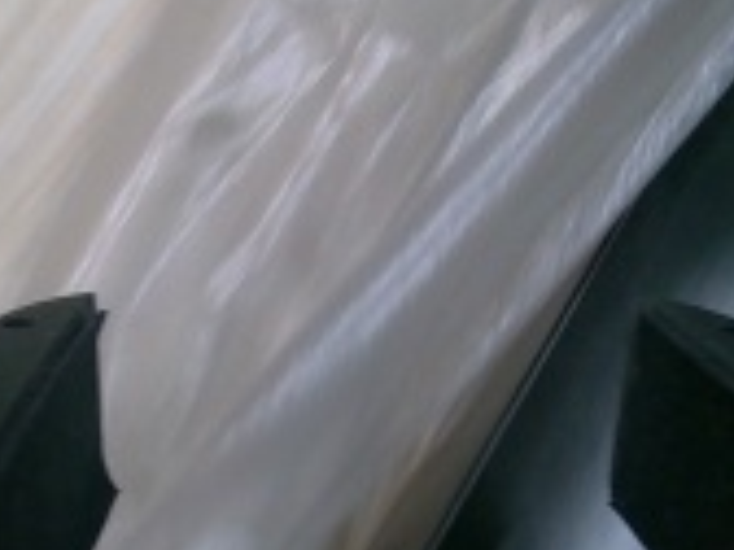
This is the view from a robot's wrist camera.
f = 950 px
1. For this image, determine the depth of the bag near (334, 216).
a. 193mm
b. 92mm
a.
2. How far does the surface at (395, 347) lie from the point of view of this shot?
a. 186mm
b. 89mm
a.
3. The surface at (465, 325) closer than 460mm to the lens?
a. No
b. Yes
b.
